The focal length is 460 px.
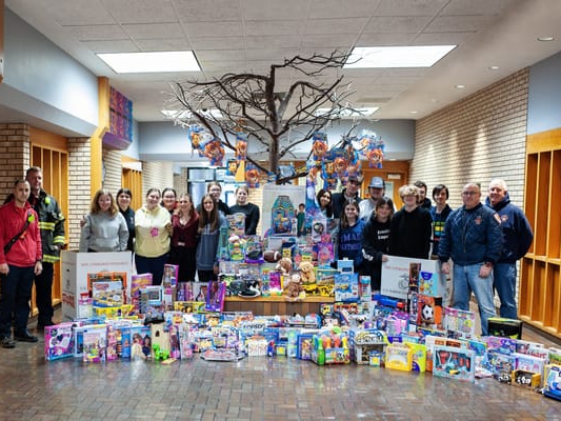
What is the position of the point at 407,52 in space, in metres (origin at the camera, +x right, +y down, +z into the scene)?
(1.53, -1.90, 5.46)

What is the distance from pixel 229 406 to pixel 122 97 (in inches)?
236

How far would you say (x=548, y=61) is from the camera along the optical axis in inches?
209

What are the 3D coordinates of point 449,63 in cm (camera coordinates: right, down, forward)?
(219, -189, 585)

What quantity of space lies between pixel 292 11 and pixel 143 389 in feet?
11.3

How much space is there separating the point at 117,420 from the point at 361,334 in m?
2.03

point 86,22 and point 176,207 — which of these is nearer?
point 86,22

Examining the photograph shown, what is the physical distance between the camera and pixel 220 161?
4841 millimetres

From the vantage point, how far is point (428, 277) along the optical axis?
4367mm

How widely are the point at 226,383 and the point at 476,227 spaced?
106 inches

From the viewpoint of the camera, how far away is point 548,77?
5305mm

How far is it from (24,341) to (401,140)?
27.1 ft

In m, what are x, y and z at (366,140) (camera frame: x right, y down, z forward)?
(1.00, -0.81, 5.25)

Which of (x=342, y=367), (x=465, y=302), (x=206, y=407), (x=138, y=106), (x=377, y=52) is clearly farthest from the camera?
(x=138, y=106)

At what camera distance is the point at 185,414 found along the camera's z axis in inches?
119

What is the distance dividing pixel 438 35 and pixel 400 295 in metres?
2.77

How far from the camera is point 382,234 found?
4.83 meters

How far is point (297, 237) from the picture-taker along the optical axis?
15.8ft

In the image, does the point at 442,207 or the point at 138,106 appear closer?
the point at 442,207

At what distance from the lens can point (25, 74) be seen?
15.1 ft

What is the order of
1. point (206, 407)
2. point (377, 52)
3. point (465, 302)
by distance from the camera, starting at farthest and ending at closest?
1. point (377, 52)
2. point (465, 302)
3. point (206, 407)

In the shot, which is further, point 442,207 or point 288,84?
point 288,84

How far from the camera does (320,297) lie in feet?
14.9
